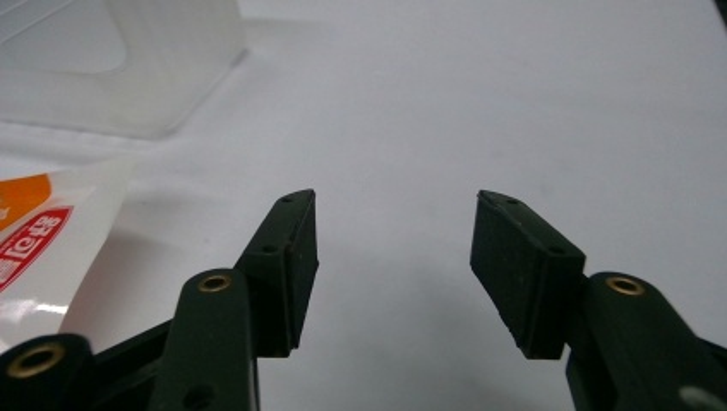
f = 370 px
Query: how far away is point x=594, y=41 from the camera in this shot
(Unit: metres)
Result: The depth is 0.267 m.
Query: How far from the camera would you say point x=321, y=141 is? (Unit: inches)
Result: I'd say 9.0 in.
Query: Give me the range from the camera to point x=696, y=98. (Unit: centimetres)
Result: The depth is 22.0 cm.
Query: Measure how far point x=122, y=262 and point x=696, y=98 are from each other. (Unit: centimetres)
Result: approx 33.5 cm
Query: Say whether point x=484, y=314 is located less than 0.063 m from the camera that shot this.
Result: no
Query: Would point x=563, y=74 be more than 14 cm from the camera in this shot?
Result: yes
